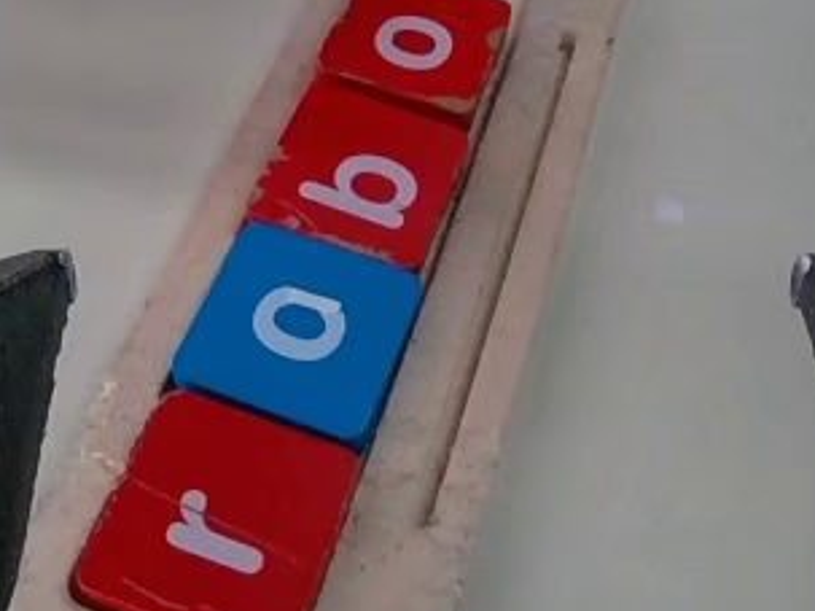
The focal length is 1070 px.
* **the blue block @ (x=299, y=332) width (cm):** 3.2
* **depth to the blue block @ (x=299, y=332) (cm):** 16.7
